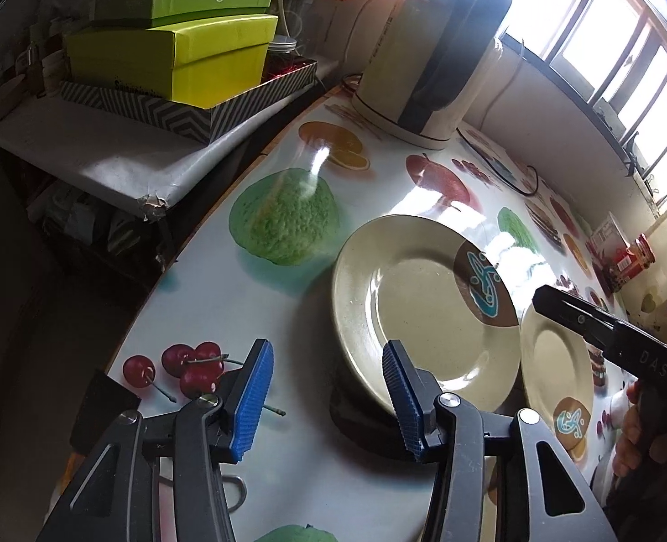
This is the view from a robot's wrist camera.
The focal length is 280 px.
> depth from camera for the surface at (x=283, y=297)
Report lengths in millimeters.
158 mm.
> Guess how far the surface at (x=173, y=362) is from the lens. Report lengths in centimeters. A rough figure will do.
12 cm.
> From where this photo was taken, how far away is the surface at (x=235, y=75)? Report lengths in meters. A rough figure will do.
0.23 m.
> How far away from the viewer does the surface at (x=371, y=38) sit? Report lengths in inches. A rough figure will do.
16 in.
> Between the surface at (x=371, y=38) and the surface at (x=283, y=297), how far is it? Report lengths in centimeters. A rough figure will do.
53 cm.
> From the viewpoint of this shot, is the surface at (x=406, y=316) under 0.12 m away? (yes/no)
No.
